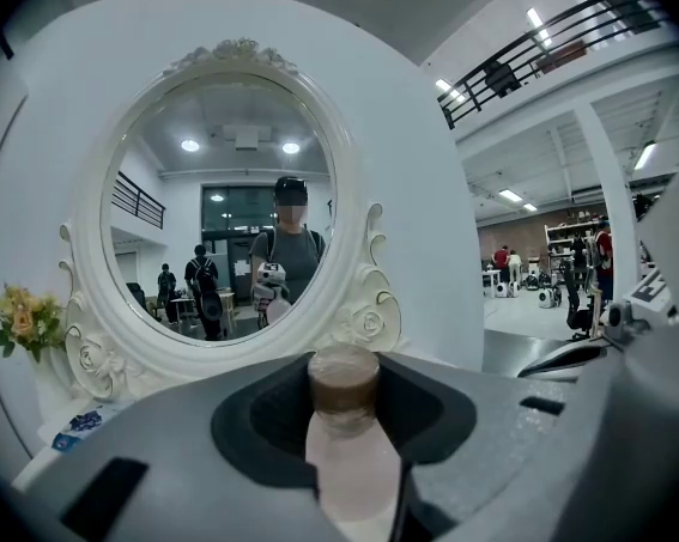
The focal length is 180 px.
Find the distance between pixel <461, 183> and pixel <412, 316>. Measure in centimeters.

Roughly 53.4 cm.

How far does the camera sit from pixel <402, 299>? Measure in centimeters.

Roughly 40.5 cm.

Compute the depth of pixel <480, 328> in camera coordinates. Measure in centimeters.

Roughly 57.4 cm.

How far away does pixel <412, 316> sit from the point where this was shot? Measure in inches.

Roughly 16.4 in.

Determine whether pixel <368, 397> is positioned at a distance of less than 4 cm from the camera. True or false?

False.

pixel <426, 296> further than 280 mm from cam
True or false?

True.

